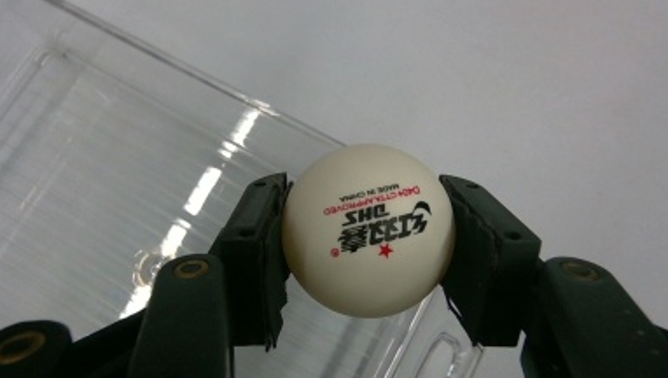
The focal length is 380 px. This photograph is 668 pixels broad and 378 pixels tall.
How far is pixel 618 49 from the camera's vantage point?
21.7cm

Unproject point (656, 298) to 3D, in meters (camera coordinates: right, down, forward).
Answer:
(0.164, 0.056, 0.194)

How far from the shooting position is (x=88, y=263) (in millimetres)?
189

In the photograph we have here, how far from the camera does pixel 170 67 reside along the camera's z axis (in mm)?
209

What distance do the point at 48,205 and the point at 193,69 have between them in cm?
10.4

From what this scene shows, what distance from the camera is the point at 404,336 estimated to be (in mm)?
187

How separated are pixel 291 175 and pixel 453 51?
115 millimetres

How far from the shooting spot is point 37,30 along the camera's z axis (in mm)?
211

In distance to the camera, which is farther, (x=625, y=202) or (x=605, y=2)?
(x=605, y=2)

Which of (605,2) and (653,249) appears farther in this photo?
(605,2)

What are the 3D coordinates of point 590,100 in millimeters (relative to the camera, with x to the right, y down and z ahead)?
(142, -49, 212)

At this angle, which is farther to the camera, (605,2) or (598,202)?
(605,2)

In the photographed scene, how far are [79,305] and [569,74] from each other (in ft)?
0.944

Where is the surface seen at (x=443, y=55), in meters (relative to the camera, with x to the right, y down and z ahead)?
(0.061, -0.075, 0.214)

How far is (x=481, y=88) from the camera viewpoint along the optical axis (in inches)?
8.31

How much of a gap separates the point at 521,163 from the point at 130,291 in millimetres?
214

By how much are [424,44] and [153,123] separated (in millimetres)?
156

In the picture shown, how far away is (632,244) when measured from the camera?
19.8 centimetres

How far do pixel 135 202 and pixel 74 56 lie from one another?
0.301 feet

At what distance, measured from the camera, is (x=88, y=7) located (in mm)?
214

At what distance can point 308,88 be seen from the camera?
20.8 cm
